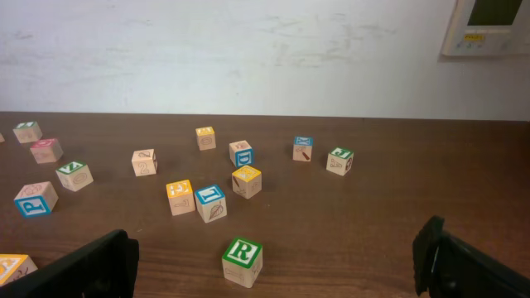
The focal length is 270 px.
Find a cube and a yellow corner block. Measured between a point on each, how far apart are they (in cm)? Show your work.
Cube: pixel (210, 199), depth ≈ 32.7 cm
Yellow corner block: pixel (179, 189), depth ≈ 34.4 cm
Gap across the image ≈ 4.5 cm
Depth gap = 34.4 − 32.7 = 1.7 cm
Total distance = √(gap across the image² + depth gap²) = √(4.5² + 1.7²) = 4.8 cm
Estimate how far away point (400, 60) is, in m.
0.549
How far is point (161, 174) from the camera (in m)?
0.426
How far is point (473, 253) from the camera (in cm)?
7.1
